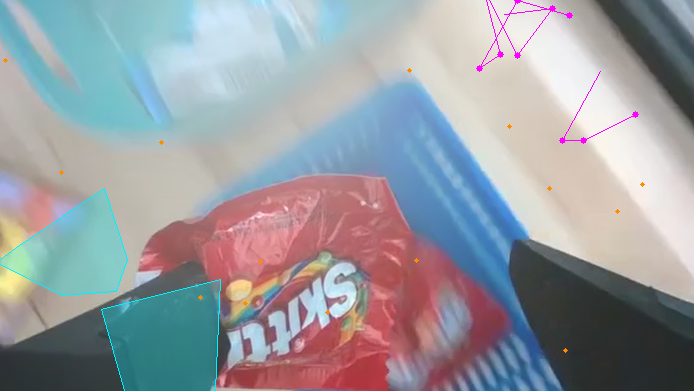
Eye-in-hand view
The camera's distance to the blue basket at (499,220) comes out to 7 inches.
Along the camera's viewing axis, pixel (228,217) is 4 inches out.
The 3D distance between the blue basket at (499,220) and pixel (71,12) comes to 10 inches.
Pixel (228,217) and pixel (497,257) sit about 5 inches from each other.
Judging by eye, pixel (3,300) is 8 inches from the camera.
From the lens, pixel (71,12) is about 8 inches away.
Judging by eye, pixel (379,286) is 4 inches from the camera.
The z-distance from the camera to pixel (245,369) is 4 inches.
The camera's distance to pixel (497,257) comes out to 7 inches.
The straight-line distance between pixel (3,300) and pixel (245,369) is 8 inches.
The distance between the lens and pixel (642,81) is 9 inches.
